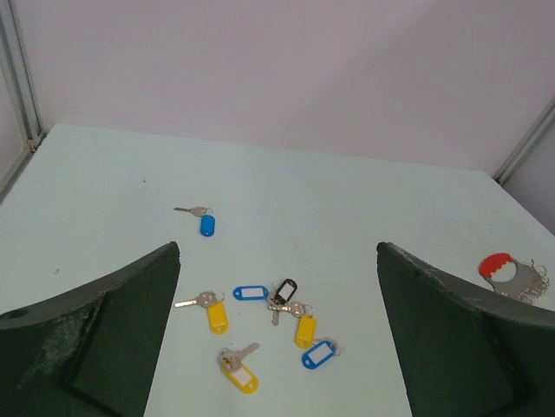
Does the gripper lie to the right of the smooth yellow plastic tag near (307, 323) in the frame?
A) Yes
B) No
B) No
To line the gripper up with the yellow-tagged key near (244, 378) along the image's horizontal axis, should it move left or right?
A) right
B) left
B) left
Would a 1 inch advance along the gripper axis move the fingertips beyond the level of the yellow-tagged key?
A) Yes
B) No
A) Yes
